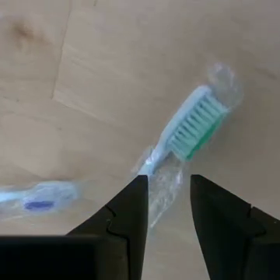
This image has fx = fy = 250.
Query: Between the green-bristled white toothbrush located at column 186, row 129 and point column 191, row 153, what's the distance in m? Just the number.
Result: 0.012
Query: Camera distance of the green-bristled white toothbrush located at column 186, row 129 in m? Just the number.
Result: 0.114
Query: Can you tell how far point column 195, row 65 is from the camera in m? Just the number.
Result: 0.107
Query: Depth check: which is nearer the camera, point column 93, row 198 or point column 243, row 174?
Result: point column 243, row 174
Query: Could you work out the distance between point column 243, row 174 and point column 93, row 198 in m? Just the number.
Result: 0.085
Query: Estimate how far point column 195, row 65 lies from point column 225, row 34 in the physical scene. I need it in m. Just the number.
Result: 0.017
